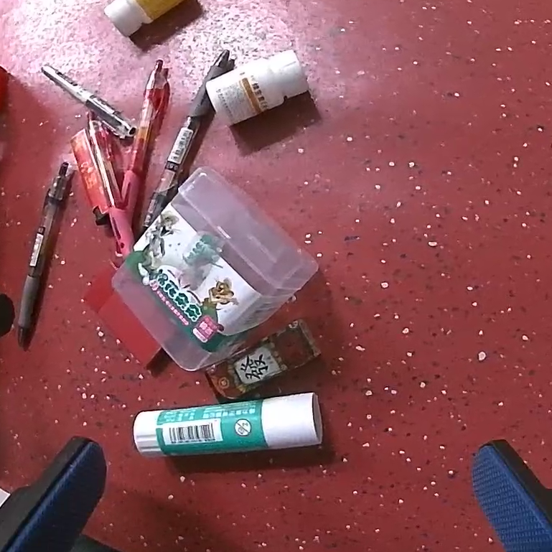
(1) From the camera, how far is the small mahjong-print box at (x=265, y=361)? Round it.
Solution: 29 centimetres
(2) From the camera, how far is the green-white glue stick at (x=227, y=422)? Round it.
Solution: 27 centimetres
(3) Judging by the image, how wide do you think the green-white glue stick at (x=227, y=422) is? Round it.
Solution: 3 centimetres
